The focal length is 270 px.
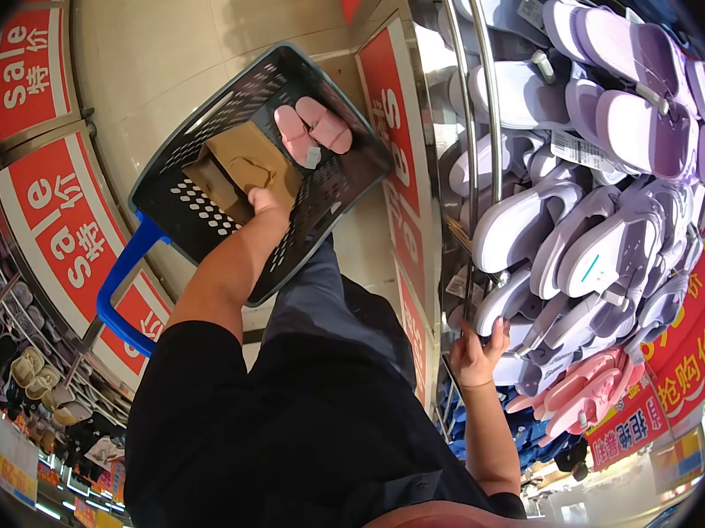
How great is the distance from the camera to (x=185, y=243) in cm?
49.3

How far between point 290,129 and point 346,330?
69.1cm

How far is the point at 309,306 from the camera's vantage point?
53.2 cm

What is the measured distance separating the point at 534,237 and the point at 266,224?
409 millimetres

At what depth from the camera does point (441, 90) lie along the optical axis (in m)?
0.291

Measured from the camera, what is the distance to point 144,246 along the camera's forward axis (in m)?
0.407

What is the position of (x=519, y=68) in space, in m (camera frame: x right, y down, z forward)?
(0.195, -0.225, 0.206)

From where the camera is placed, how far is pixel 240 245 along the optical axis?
0.373m

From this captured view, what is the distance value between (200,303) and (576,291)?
1.415ft

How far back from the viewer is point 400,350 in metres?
0.628

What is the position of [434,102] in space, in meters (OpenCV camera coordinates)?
(0.108, -0.212, 0.299)

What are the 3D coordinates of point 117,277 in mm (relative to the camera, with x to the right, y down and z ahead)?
(-402, 23, 335)

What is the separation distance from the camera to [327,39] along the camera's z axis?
0.798 metres

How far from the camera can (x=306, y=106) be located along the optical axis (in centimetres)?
78.2

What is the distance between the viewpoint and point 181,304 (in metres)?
0.264
